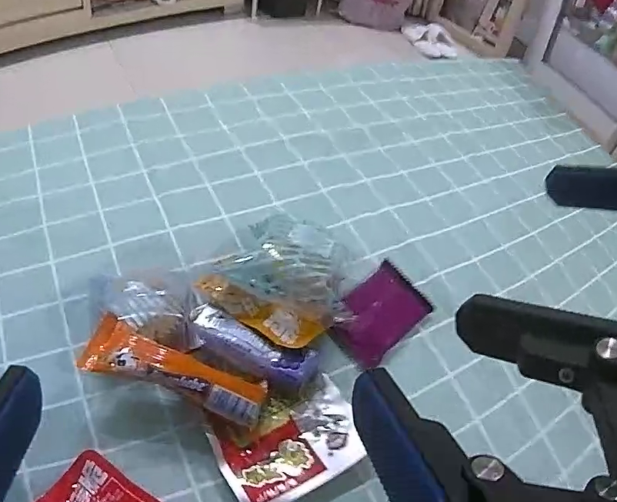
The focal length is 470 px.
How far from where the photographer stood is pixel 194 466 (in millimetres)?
237

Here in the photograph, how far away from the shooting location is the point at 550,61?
63.89 inches

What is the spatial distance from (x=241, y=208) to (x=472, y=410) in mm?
230

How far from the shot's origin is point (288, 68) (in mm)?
1343

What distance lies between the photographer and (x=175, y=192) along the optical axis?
14.39 inches

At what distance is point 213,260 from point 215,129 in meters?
0.154

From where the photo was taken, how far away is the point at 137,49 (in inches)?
50.31

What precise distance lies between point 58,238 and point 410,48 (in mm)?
1614

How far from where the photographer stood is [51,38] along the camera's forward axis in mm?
1210

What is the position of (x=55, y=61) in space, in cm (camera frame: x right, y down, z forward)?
(-72.9, -57.6, 118.0)

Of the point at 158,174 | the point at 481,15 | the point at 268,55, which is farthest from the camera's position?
the point at 481,15

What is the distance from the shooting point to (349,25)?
5.432 ft

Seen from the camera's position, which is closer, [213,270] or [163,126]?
[213,270]

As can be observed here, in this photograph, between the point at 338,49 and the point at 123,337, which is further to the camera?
the point at 338,49

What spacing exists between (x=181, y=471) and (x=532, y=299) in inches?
11.85

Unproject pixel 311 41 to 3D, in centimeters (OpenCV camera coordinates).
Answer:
(3.6, -69.9, 149.2)

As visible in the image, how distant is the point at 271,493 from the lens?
0.225 metres

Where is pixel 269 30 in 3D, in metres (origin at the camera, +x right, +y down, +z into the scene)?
(-0.103, -0.750, 1.491)

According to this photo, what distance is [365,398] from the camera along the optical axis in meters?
0.110

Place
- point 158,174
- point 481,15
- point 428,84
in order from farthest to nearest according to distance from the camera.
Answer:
1. point 481,15
2. point 428,84
3. point 158,174

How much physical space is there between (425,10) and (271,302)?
6.293ft

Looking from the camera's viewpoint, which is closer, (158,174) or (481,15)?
(158,174)

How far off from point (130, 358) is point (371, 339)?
0.502ft
